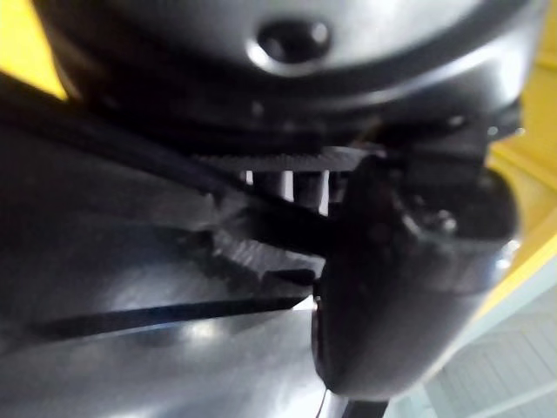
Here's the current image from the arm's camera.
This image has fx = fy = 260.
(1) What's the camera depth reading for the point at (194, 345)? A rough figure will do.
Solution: 8 cm
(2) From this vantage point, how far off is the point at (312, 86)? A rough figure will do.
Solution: 5 cm
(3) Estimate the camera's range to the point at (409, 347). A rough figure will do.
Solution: 6 cm
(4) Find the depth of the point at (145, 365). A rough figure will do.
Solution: 7 cm
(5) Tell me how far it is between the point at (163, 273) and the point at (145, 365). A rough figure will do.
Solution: 3 cm
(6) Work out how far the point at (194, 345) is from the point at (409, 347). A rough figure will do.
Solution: 6 cm
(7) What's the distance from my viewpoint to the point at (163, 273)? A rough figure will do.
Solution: 6 cm
